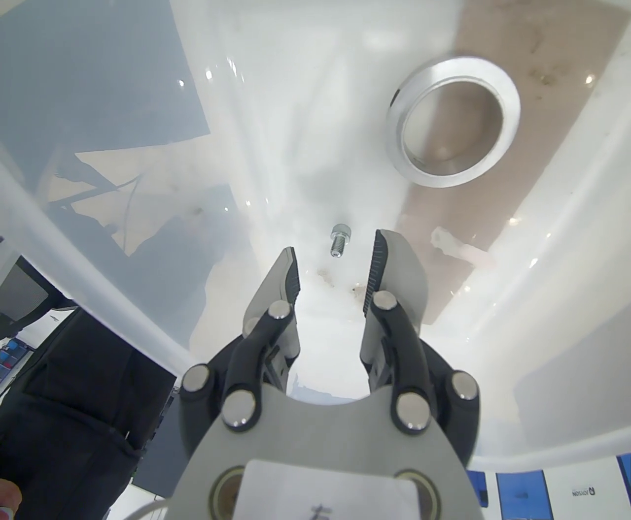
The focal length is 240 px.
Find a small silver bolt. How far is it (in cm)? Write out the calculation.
Location: (337, 239)
Edges: (335, 257), (343, 224)
Size in pixels = sqrt((343 - 335)**2 + (257 - 224)**2) = 34 px
Real size ~ 2.2 cm
Distance = focal length * real size / size in pixels = 240 * 2.2 / 34 = 15.5 cm
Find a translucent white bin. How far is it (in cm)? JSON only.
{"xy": [566, 208], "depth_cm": 12.2}
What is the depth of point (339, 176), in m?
0.13
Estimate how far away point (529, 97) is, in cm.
9.2
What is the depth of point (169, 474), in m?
2.58
